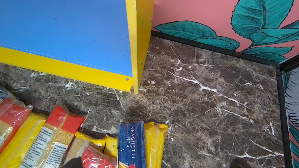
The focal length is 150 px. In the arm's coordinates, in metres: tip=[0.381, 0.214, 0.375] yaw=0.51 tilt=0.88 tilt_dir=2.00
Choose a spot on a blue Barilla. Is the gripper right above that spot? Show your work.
Blue Barilla: at (132, 162)
Where the gripper would land: (144, 153)
Gap right in the image ≈ -0.029 m
Gap up in the image ≈ -0.017 m
Image right, in the arm's axes = (cos(yaw), sin(yaw)) = (cos(0.51), sin(0.51)) = (0.873, 0.488)
Image up, in the arm's axes = (-sin(yaw), cos(yaw)) = (-0.488, 0.873)
Move = gap right × image right + gap up × image up = -0.029 × (0.873, 0.488) + (-0.017) × (-0.488, 0.873) = (-0.017, -0.029) m
New position = tip + move = (0.381, 0.214) + (-0.017, -0.029) = (0.364, 0.185) m
Distance to move = √((-0.017)² + (-0.029)²) = 0.034 m
Lined up (within 0.02 m)? 0.034 ≥ 0.02, so no
